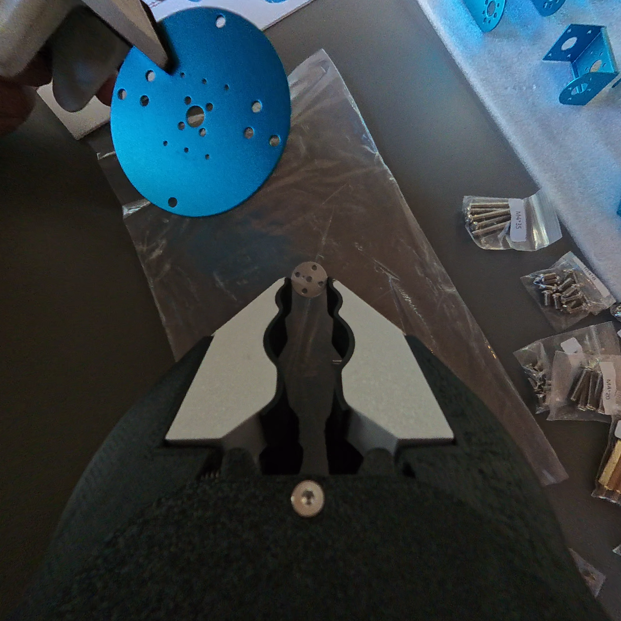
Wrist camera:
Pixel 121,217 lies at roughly 181 mm from the camera.
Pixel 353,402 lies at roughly 71 mm from the camera.
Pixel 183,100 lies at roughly 113 mm from the camera.
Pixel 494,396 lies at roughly 160 mm from the camera.
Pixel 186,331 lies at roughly 165 mm from the camera.
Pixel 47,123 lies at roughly 195 mm from the camera.
